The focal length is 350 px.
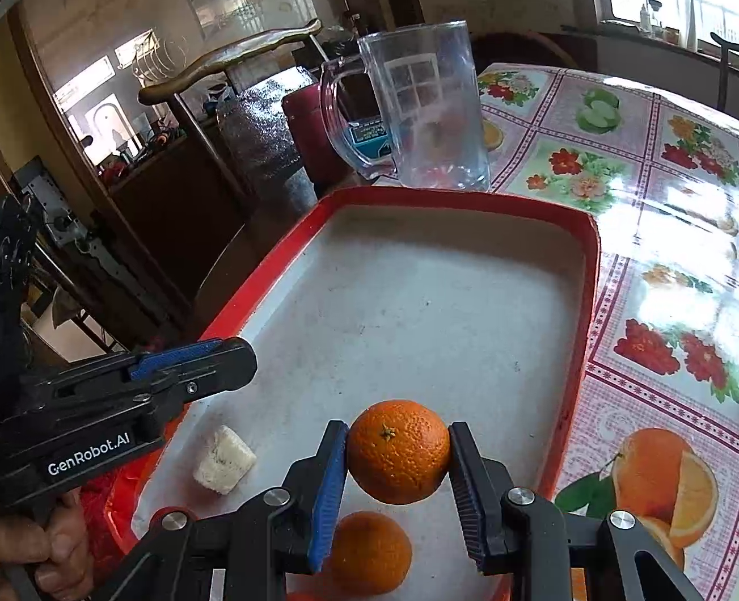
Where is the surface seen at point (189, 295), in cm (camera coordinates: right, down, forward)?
(-64.0, -3.3, 112.4)

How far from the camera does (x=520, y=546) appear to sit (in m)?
0.06

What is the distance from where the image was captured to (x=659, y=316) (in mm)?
152

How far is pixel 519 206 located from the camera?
0.688 feet

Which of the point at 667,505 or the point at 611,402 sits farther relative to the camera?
the point at 611,402

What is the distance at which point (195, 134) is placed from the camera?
0.53 meters

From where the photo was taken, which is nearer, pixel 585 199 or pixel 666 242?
pixel 666 242

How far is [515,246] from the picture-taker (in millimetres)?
213

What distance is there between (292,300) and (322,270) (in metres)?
0.03

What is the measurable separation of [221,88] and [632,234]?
130.7 cm

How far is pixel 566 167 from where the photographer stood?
0.27 m

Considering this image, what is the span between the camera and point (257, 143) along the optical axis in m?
0.60

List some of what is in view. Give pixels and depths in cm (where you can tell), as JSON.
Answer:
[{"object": "flowered tablecloth", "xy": [670, 188], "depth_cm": 21.1}, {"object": "glass pitcher", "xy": [420, 104]}, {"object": "orange", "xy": [398, 452], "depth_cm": 9.6}]

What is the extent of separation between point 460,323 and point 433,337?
0.057 ft

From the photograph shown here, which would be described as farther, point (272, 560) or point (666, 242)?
point (666, 242)

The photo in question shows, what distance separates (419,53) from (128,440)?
0.854ft

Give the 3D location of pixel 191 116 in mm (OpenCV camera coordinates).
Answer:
(-322, -339, 509)

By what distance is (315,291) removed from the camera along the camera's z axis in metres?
0.24
